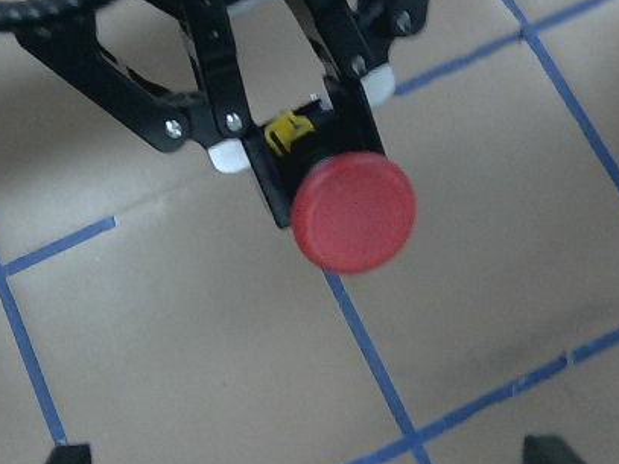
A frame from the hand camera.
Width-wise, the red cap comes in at 41 mm.
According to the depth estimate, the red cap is 229 mm from the camera.
